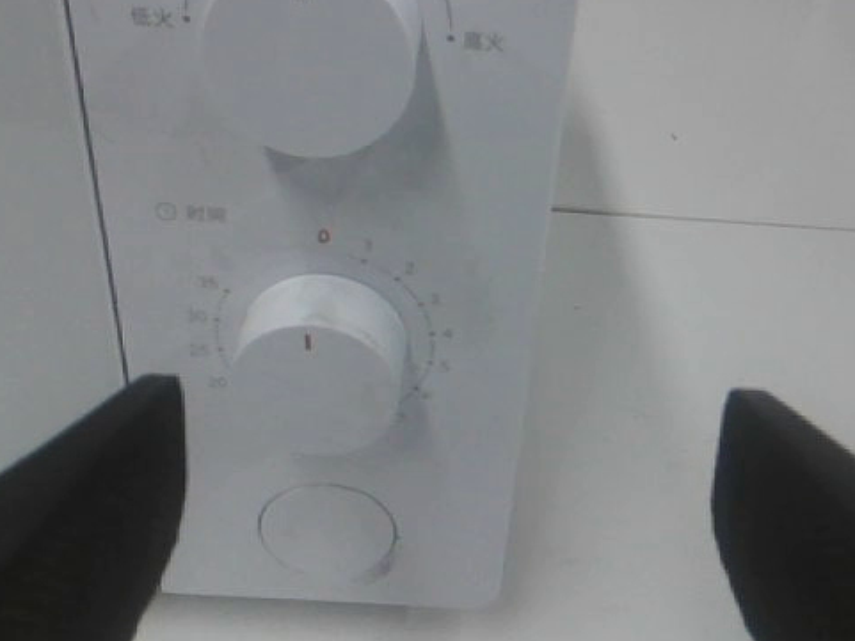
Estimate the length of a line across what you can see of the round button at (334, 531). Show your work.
Physical size: about 3.6 cm
Edges: (260, 518), (395, 543)
Size in the image = sqrt((395 - 260)^2 + (543 - 518)^2) = 137 px
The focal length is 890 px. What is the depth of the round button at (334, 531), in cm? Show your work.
Distance = focal length * physical size / size in the image = 890 * 3.6 / 137 = 23.4 cm
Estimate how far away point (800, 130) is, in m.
0.586
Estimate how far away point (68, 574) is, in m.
0.081
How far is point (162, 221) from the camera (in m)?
0.187
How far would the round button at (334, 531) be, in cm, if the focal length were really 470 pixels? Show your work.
Distance = focal length * physical size / size in the image = 470 * 3.6 / 137 = 12.4 cm
